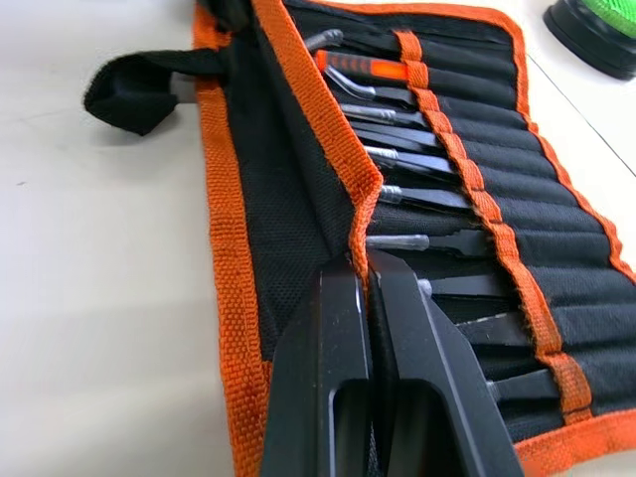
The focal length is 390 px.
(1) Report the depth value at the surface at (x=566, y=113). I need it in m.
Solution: That's 0.243 meters.
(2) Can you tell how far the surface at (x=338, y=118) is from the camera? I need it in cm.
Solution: It's 11.9 centimeters away.
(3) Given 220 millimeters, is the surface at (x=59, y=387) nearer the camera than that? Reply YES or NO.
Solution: YES.
